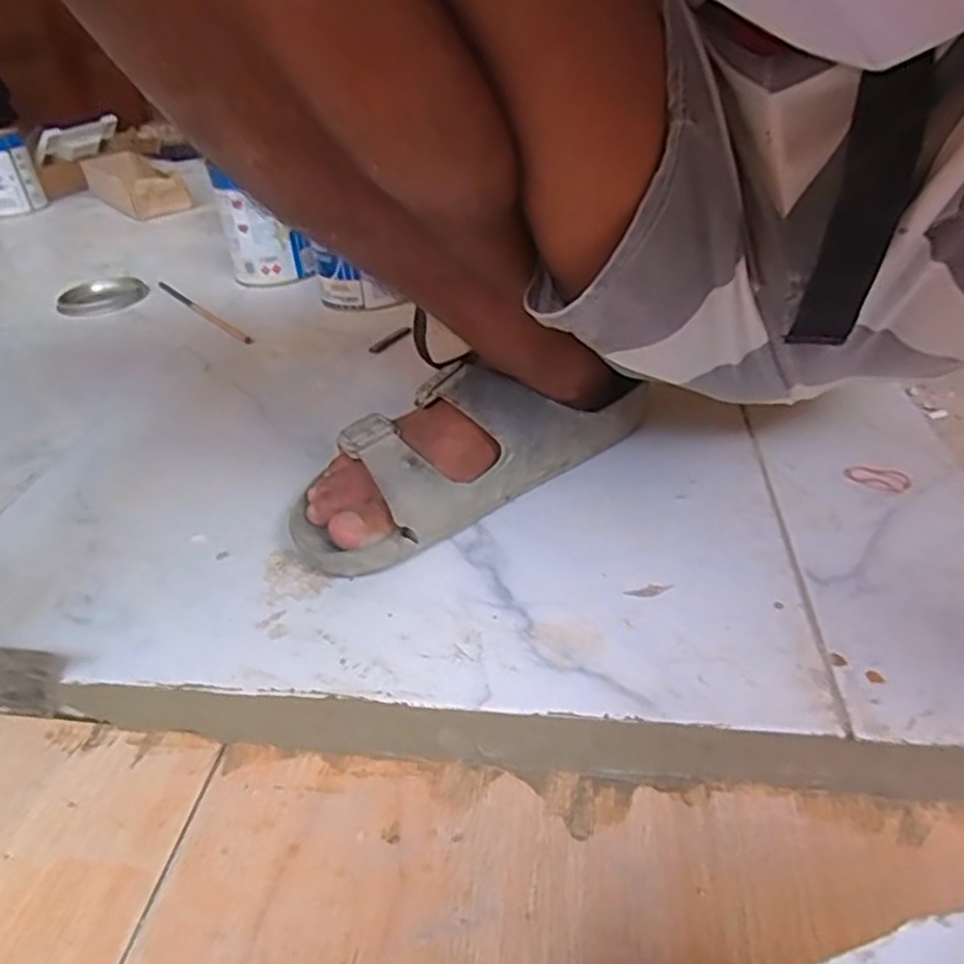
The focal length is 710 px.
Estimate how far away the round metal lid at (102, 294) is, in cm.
86.9
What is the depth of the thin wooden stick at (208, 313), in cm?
79.4
